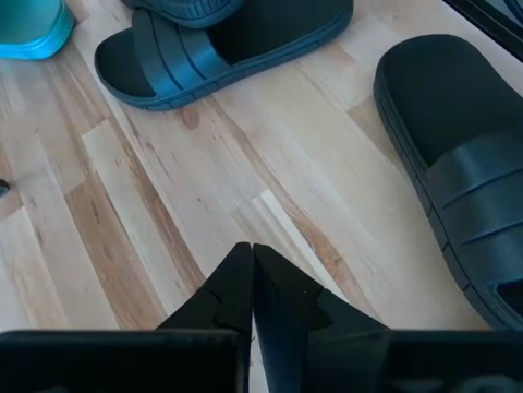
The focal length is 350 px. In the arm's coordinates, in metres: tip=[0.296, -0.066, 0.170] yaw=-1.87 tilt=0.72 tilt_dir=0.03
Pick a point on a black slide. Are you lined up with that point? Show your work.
Black slide: at (165, 63)
Going straight down, the gripper lands at: (301, 295)
Gap right in the picture ≈ -0.103 m
Gap up in the picture ≈ 0.198 m
Picture right, in the arm's axes = (cos(yaw), sin(yaw)) = (cos(-1.87), sin(-1.87)) = (-0.295, -0.956)
Picture up, in the arm's axes = (-sin(yaw), cos(yaw)) = (0.956, -0.295)
Move = gap right × picture right + gap up × picture up = -0.103 × (-0.295, -0.956) + 0.198 × (0.956, -0.295) = (0.220, 0.040) m
New position = tip + move = (0.296, -0.066) + (0.220, 0.040) = (0.516, -0.026) m
Length of the move = √(0.220² + 0.040²) = 0.224 m
Lined up (within 0.02 m)? 0.224 ≥ 0.02, so no
